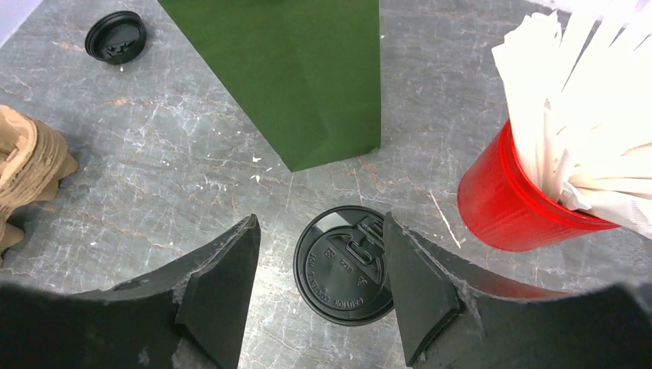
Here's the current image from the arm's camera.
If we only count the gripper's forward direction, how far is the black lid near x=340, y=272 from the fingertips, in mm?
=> 23 millimetres ahead.
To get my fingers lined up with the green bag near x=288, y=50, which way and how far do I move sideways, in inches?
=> From here, 0.9 inches to the left.
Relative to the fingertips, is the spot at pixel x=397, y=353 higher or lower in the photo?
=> In the photo, the spot at pixel x=397, y=353 appears lower than the fingertips.
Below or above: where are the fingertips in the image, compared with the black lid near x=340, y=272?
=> The fingertips appear above the black lid near x=340, y=272 in the image.
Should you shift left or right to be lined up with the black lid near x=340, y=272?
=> My answer: right.
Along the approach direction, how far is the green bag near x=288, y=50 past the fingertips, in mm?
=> 123 millimetres ahead.
